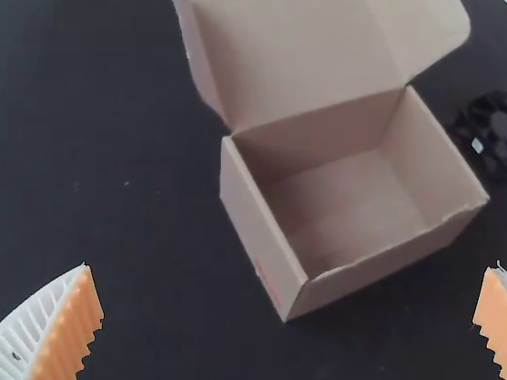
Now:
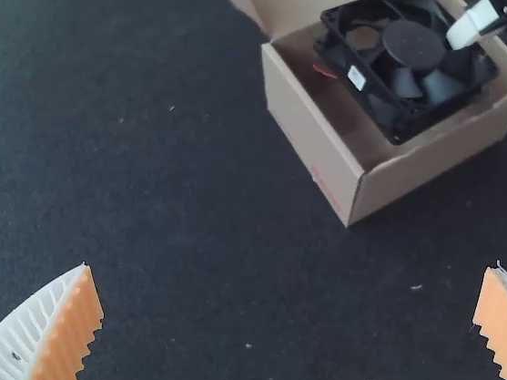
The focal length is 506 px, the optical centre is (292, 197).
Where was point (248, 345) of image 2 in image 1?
out of view
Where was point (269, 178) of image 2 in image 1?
[214, 267]
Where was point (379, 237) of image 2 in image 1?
[315, 335]
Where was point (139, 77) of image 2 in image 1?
[98, 147]
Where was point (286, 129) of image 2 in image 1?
[235, 221]
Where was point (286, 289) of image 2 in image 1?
[222, 376]
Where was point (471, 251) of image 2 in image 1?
[405, 353]
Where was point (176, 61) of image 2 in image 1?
[135, 135]
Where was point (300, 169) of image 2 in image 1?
[245, 261]
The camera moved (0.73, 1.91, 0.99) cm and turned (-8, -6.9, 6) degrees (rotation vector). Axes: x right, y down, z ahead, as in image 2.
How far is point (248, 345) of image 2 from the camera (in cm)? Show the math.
In image 1: out of view, so can't triangulate
Depth ≈ 35.2 cm
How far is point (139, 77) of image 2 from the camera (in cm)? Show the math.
In image 1: (98, 147)
Lens distortion: too large to triangulate
Depth ≈ 45.0 cm
